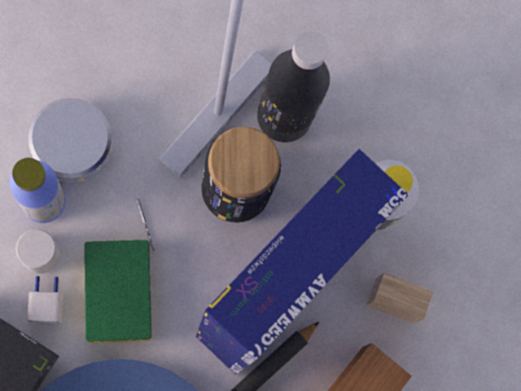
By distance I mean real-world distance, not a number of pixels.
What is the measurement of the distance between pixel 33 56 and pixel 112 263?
24.4 centimetres

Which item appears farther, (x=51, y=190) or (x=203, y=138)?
(x=203, y=138)

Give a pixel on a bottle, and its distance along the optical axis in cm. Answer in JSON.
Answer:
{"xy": [295, 89], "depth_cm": 109.4}

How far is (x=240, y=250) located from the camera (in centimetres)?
122.7

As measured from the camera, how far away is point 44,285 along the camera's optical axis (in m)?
1.204

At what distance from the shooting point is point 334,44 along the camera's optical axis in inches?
50.39

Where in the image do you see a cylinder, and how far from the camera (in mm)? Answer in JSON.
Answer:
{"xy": [37, 251], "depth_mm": 1163}

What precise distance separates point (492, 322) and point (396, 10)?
13.99 inches

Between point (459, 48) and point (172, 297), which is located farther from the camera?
point (459, 48)

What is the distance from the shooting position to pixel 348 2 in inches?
50.82

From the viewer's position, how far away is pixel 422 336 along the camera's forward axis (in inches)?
48.23

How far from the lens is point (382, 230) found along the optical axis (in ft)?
4.066

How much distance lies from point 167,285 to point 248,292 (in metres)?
0.292

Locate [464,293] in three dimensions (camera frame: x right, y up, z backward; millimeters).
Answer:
(216, -104, -1238)

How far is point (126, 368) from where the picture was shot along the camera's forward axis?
46.33 inches

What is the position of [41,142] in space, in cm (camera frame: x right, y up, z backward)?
(-22.4, 5.4, -119.7)

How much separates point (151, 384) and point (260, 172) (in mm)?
250

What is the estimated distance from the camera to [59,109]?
1.205 metres

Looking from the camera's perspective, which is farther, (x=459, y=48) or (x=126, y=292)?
(x=459, y=48)
